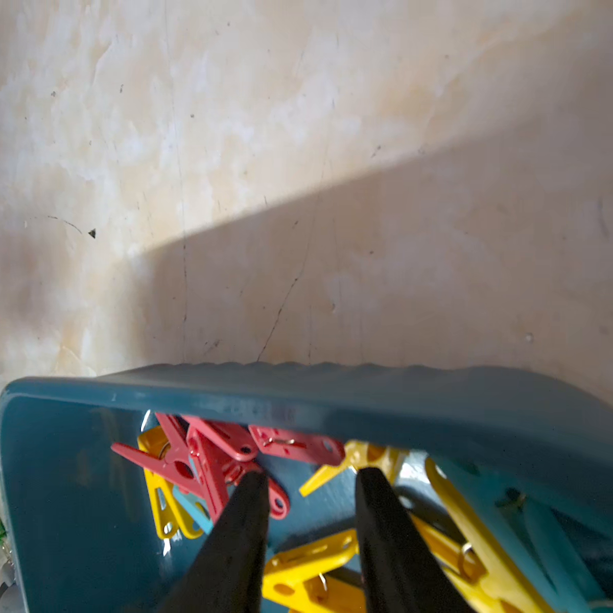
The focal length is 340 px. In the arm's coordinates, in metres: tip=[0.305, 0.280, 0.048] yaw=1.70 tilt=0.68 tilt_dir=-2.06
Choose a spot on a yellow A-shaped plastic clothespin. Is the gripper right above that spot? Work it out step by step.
Yellow A-shaped plastic clothespin: pixel (299, 586)
Spot straight below the gripper: (350, 456)
Gap right in the image ≈ -0.020 m
Gap up in the image ≈ -0.056 m
Image right, in the arm's axes = (cos(yaw), sin(yaw)) = (cos(1.70), sin(1.70)) = (-0.129, 0.992)
Image up, in the arm's axes = (-sin(yaw), cos(yaw)) = (-0.992, -0.129)
Move = gap right × image right + gap up × image up = -0.020 × (-0.129, 0.992) + (-0.056) × (-0.992, -0.129) = (0.058, -0.013) m
New position = tip + move = (0.305, 0.280) + (0.058, -0.013) = (0.363, 0.267) m
Length of the move = √(0.058² + (-0.013)²) = 0.059 m
Lined up (within 0.02 m)? 0.059 ≥ 0.02, so no
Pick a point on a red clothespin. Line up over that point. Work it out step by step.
Red clothespin: pixel (312, 454)
Spot straight below the gripper: (350, 456)
Gap right in the image ≈ -0.012 m
Gap up in the image ≈ -0.002 m
Image right, in the arm's axes = (cos(yaw), sin(yaw)) = (cos(1.70), sin(1.70)) = (-0.129, 0.992)
Image up, in the arm's axes = (-sin(yaw), cos(yaw)) = (-0.992, -0.129)
Move = gap right × image right + gap up × image up = -0.012 × (-0.129, 0.992) + (-0.002) × (-0.992, -0.129) = (0.004, -0.012) m
New position = tip + move = (0.305, 0.280) + (0.004, -0.012) = (0.309, 0.268) m
Length of the move = √(0.004² + (-0.012)²) = 0.013 m
Lined up to begin with (within 0.02 m)? 0.013 < 0.02, so yes
